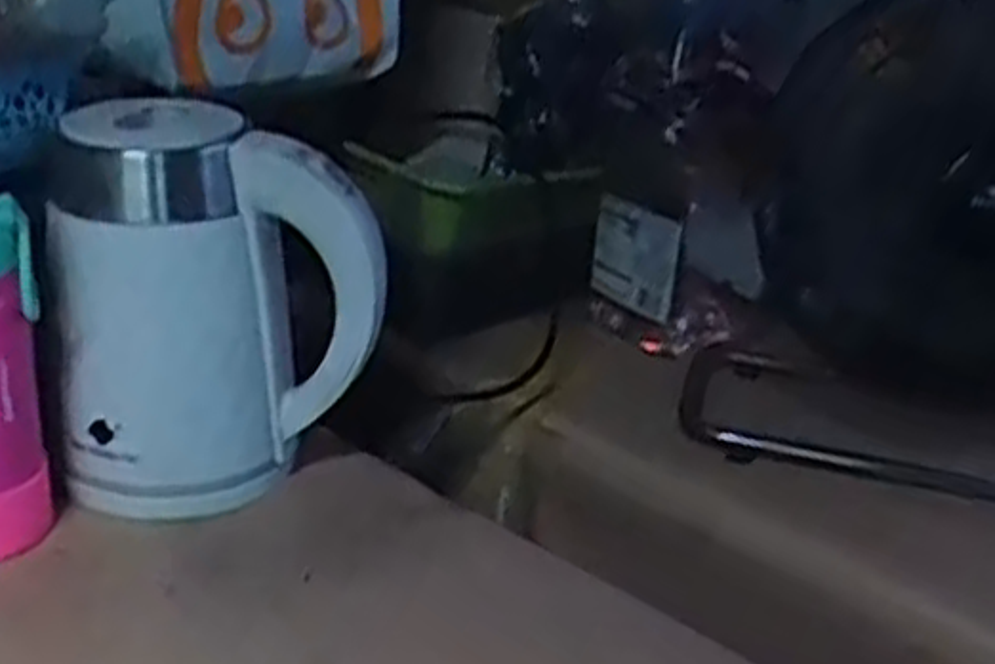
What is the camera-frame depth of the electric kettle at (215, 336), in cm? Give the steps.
Edge pixels: (207, 100), (207, 515)
Actual size across the view: about 24.3 cm
Size in pixels = 515 - 100 = 415 px
Focal length: about 1260 px
Distance from the camera = focal length * actual size / size in pixels = 1260 * 24.3 / 415 = 73.8 cm
